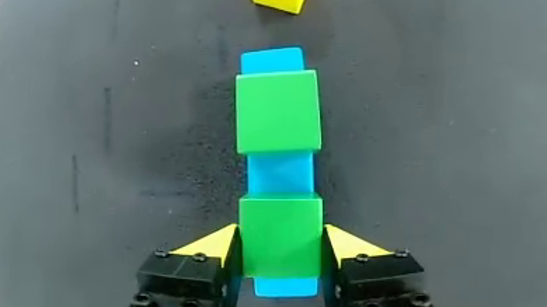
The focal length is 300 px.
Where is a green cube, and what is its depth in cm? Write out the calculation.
Location: (277, 104)
Edge pixels: (236, 114), (318, 110)
Size in pixels = √((318 − 236)² + (114 − 110)²) = 82 px
True size ≈ 3.0 cm
Depth = focal length × true size ÷ size in pixels = 300 × 3.0 ÷ 82 = 11.0 cm
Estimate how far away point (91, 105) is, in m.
0.177
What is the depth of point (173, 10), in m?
0.184
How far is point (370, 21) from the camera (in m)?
0.173
